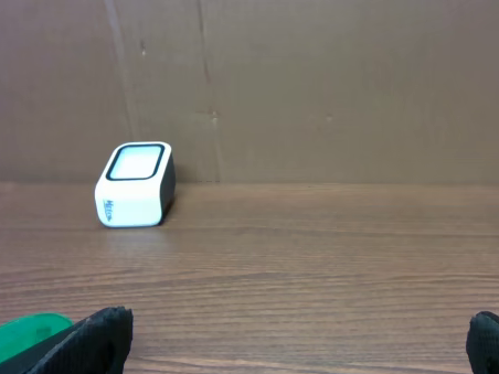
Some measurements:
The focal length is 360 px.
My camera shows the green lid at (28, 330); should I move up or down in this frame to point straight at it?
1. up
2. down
2
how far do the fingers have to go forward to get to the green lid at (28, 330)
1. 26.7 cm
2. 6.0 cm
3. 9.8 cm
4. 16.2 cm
3
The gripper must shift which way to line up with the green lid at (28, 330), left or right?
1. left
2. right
1
